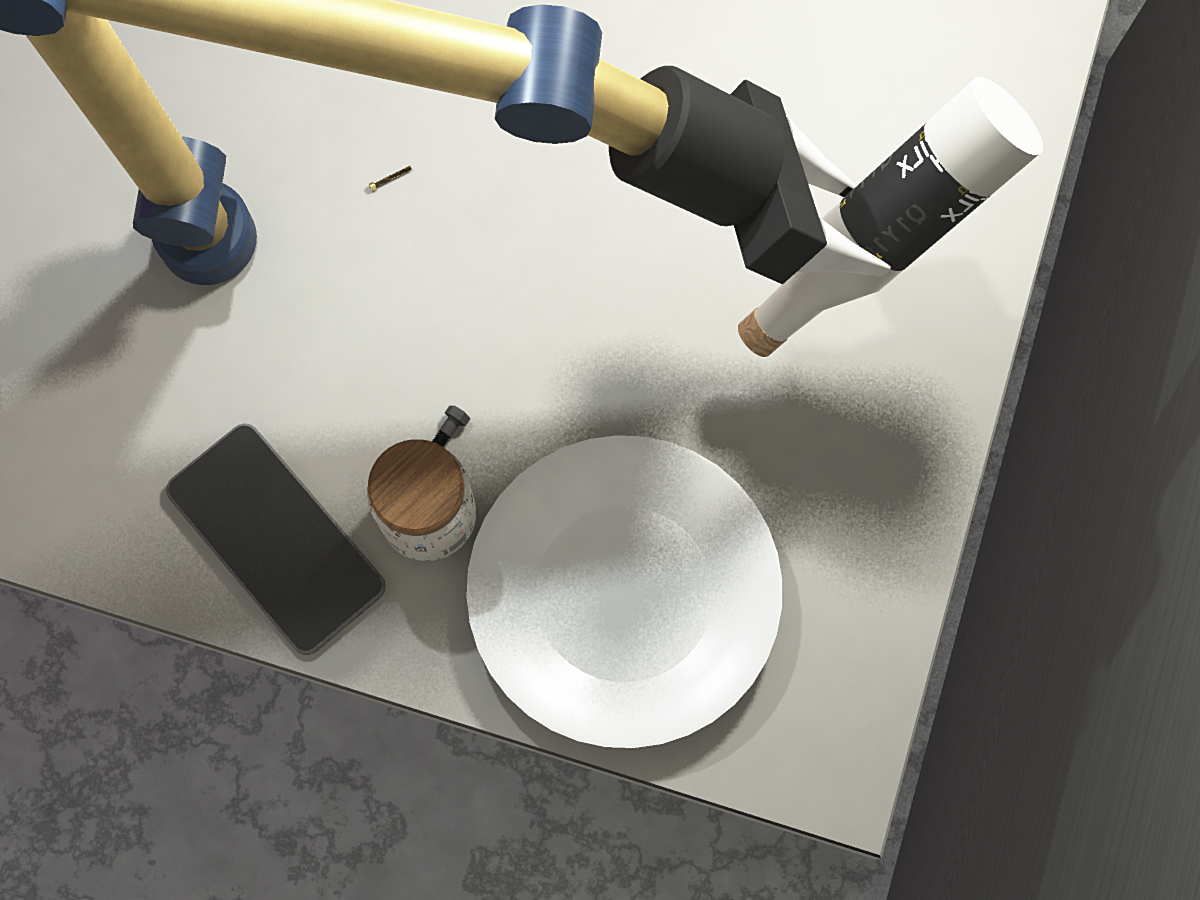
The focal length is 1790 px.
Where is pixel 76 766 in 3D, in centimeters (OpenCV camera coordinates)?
(-59.7, 36.1, 203.6)

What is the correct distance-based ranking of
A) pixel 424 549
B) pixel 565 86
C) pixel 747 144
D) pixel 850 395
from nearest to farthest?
pixel 565 86 < pixel 747 144 < pixel 424 549 < pixel 850 395

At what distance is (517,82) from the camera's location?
96.7 centimetres

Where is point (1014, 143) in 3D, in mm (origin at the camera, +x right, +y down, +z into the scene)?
(245, -181, 1056)

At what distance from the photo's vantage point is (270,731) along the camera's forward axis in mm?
2046

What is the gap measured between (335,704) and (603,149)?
955mm

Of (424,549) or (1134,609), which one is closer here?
(424,549)

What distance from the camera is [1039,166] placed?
1306 mm

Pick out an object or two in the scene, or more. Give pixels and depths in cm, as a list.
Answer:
- phone (276, 539): 123.0 cm
- jar (421, 500): 114.8 cm

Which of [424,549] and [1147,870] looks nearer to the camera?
[1147,870]

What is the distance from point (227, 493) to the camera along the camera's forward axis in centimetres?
123.7

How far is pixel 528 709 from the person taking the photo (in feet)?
3.893

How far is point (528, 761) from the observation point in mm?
2039

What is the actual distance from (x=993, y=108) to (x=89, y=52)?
0.521 m

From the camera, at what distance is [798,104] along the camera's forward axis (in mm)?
1317

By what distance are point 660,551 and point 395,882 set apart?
919mm

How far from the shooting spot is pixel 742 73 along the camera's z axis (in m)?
1.323

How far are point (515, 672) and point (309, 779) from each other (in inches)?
35.72
